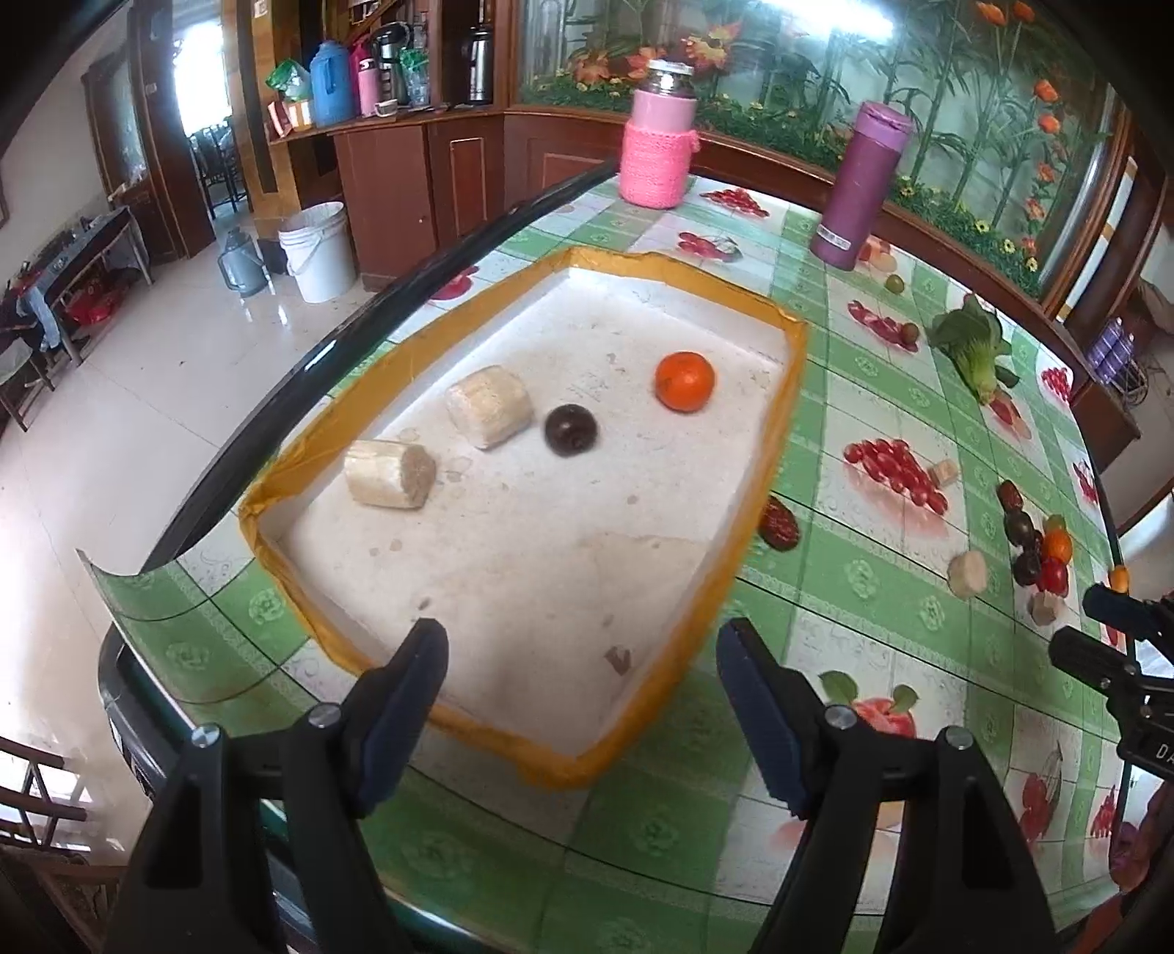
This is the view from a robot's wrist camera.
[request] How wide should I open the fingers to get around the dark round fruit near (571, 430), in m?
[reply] The physical width of the dark round fruit near (571, 430) comes out to 0.027 m.
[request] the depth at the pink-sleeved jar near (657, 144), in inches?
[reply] Relative to the camera, the pink-sleeved jar near (657, 144) sits at a depth of 14.1 in.
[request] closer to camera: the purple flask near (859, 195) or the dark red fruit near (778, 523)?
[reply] Of the purple flask near (859, 195) and the dark red fruit near (778, 523), the lower depth value goes to the dark red fruit.
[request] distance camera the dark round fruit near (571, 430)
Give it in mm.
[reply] The dark round fruit near (571, 430) lies at roughly 218 mm from the camera.
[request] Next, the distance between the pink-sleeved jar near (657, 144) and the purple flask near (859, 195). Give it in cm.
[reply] Straight-line distance, the pink-sleeved jar near (657, 144) to the purple flask near (859, 195): 22.7 cm.
